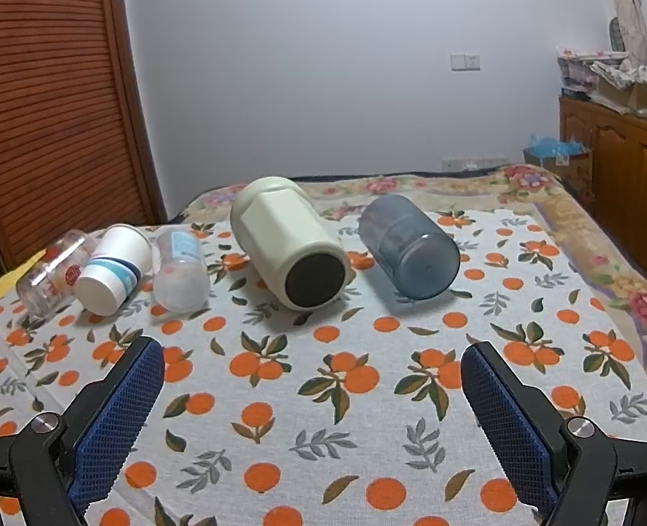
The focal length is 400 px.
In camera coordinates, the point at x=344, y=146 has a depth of 86.5in.
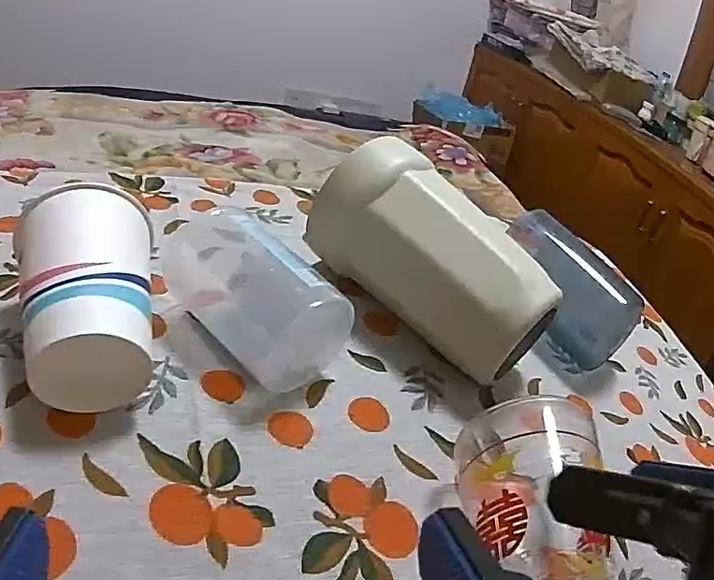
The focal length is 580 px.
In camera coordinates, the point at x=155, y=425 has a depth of 8.8in.
